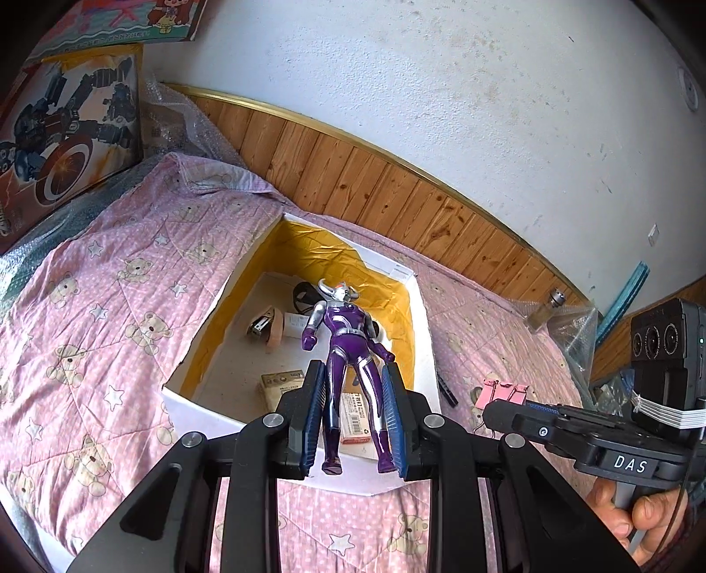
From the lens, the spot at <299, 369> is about 342mm away.
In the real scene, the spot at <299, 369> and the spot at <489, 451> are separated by 301mm, point to point.
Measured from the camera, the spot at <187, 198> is 477mm away.
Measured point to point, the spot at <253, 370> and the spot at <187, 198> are 418mm apart.
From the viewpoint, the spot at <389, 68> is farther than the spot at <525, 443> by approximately 399mm.
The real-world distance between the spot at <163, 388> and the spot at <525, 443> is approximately 191mm.
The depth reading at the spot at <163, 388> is 137mm.
